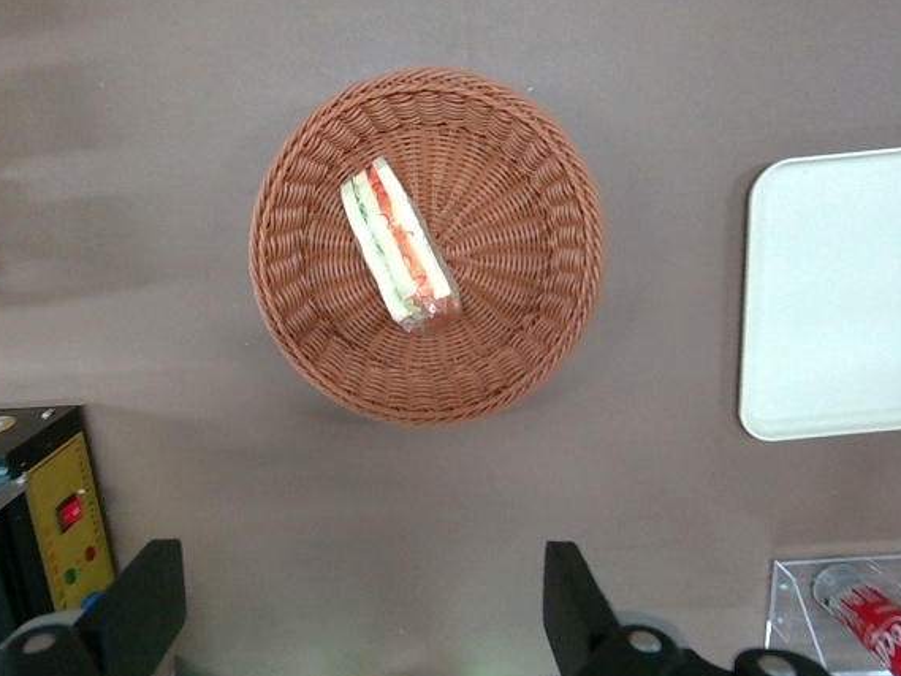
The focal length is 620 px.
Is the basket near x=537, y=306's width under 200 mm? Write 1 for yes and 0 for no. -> 0
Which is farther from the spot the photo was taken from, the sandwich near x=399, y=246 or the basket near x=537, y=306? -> The basket.
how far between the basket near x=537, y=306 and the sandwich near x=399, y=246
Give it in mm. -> 156 mm.
